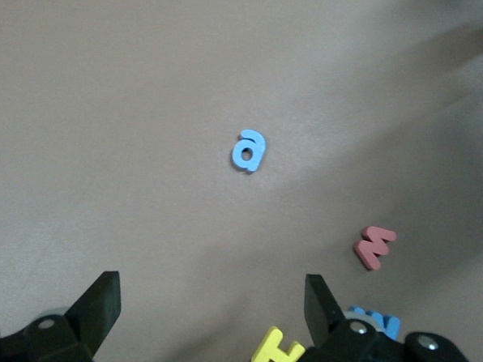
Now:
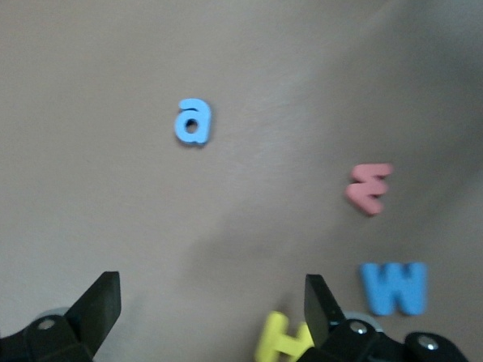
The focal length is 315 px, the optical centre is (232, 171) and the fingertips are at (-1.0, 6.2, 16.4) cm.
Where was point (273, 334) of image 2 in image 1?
[270, 346]
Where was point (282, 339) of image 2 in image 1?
[277, 352]
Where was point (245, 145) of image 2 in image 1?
[286, 182]
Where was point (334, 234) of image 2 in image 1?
[336, 276]
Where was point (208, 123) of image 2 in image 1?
[261, 155]
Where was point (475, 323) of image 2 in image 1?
out of view
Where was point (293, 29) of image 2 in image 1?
[351, 95]
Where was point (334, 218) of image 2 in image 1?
[339, 263]
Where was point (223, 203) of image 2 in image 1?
[254, 226]
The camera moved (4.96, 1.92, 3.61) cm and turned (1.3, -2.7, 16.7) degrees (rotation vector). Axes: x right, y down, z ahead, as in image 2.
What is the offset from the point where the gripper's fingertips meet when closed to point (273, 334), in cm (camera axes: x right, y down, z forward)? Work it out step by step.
Same point in image 1: (270, 346)
Lens distortion: small
Corrected for the turn = (270, 346) rotated by (-1.3, 2.7, -16.7) degrees = (337, 336)
Disparity in x = 337 − 273 = 64 px
Pixels from centre = 337 − 232 = 105 px
Depth = (focal length × move right − pixels from centre × move ahead) / disparity = (315 × 4.96 − 105 × 3.61) / 64 = (1562.4 − 379.05) / 64 = 1183.35 / 64 = 18.5 cm
Right of the camera = (x − centre x) × depth / focal length = (273 − 232) × 18.5 / 315 = 2.4 cm
Down from the camera = (y − centre y) × depth / focal length = (334 − 171) × 18.5 / 315 = 9.6 cm
From the fingertips = (right, down, depth) − fingertips = (2.4, 9.6, 18.5) − (-1.0, 6.2, 16.4) = (3.4, 3.4, 2.1) cm
Between the fingers? no
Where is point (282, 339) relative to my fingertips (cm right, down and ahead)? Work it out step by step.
Same point in image 1: (277, 352)
Lens distortion: small
Corrected for the turn = (277, 352) rotated by (-1.3, 2.7, -16.7) degrees = (345, 340)
Disparity in x = 345 − 282 = 63 px
Pixels from centre = 345 − 232 = 113 px
Depth = (focal length × move right − pixels from centre × move ahead) / disparity = (315 × 4.96 − 113 × 3.61) / 63 = (1562.4 − 407.93) / 63 = 1154.47 / 63 = 18.3 cm
Right of the camera = (x − centre x) × depth / focal length = (282 − 232) × 18.3 / 315 = 2.9 cm
Down from the camera = (y − centre y) × depth / focal length = (339 − 171) × 18.3 / 315 = 9.8 cm
From the fingertips = (right, down, depth) − fingertips = (2.9, 9.8, 18.3) − (-1.0, 6.2, 16.4) = (3.9, 3.6, 1.9) cm
Between the fingers? no
